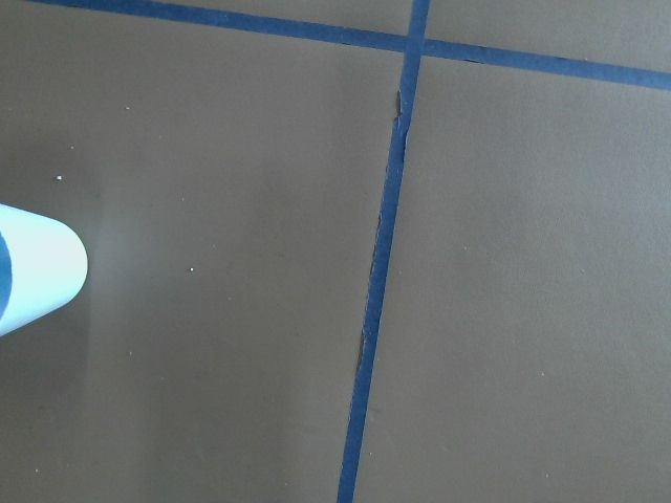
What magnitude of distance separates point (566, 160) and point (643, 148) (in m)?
0.05

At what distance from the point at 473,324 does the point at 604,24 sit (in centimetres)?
19.8

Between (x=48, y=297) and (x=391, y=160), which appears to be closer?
(x=48, y=297)

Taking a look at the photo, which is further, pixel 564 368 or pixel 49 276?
pixel 564 368

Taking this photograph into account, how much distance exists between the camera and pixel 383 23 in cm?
29.4

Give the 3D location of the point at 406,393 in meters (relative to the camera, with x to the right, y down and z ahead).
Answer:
(0.043, 0.090, 0.303)

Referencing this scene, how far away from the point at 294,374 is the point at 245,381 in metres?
0.03

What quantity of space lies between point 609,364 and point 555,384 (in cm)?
3.6

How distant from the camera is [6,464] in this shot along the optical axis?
31.0 cm

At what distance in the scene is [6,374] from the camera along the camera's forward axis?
12.12 inches

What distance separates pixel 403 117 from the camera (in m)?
0.30

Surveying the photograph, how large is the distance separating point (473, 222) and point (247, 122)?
0.15 m

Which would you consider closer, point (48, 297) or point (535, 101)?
point (48, 297)

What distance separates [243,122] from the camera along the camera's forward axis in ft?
0.98

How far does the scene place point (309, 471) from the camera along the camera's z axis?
0.31m

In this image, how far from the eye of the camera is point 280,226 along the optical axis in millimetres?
300

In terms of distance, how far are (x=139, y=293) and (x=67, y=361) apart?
2.51 inches

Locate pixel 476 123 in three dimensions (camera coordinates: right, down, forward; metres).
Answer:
(0.085, -0.077, 0.295)

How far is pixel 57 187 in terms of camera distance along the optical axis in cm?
30.2

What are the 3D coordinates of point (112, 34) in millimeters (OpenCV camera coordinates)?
(-138, -133, 298)

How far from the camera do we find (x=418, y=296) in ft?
0.99
